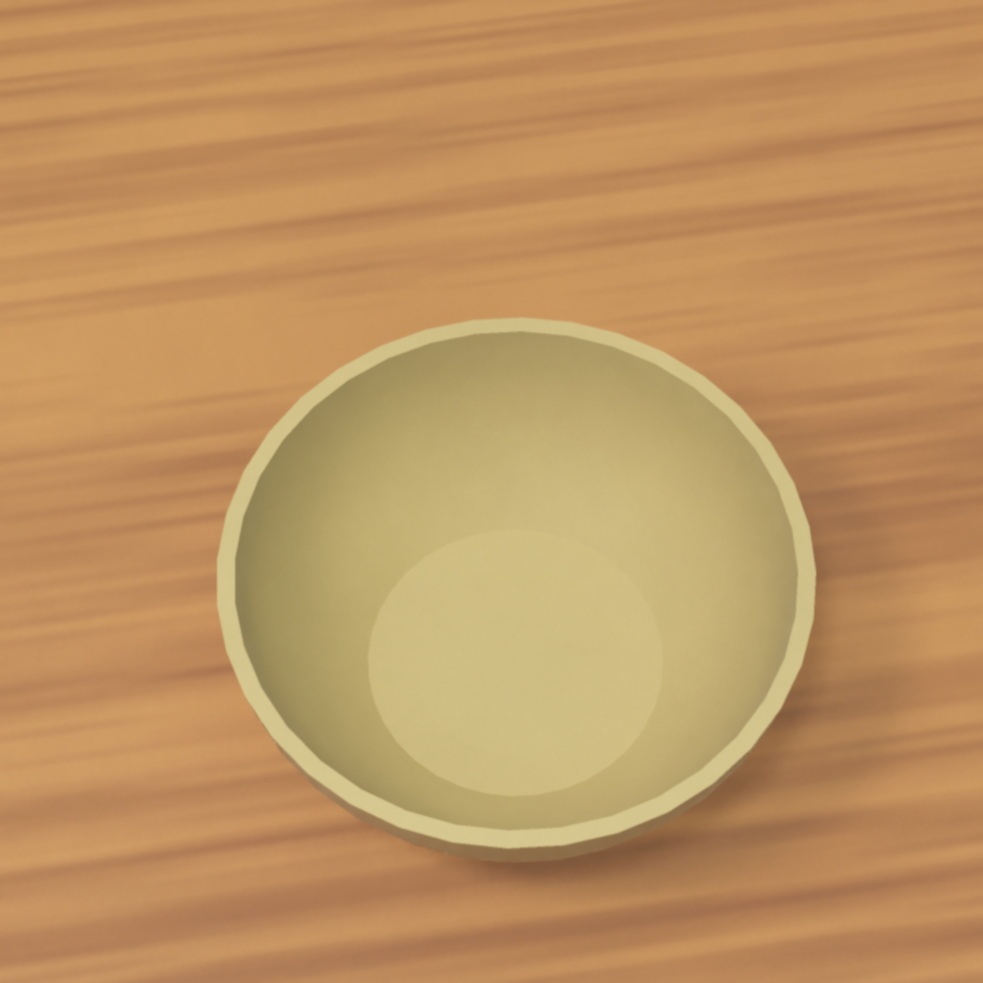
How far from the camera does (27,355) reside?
457 mm

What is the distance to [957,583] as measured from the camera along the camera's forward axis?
16.92 inches

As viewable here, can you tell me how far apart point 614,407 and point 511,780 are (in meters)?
0.072

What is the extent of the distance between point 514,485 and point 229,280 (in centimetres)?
8.1

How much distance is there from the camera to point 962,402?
45.0 cm

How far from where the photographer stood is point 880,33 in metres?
0.498

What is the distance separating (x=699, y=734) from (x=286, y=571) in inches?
3.14

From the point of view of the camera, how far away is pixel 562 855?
1.205 feet

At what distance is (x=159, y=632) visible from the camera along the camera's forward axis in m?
0.426

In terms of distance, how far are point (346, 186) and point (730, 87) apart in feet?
0.286

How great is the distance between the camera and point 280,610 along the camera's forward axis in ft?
1.328

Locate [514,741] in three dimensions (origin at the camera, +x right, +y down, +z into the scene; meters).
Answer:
(0.004, 0.045, 0.410)

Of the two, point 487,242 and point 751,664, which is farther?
point 487,242

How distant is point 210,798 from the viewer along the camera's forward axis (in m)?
0.409

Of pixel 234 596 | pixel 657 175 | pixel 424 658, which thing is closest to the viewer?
pixel 234 596

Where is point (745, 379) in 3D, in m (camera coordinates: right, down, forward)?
(0.051, -0.022, 0.453)

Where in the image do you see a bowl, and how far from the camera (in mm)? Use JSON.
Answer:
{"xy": [516, 588], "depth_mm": 425}

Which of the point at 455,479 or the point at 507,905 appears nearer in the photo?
the point at 507,905
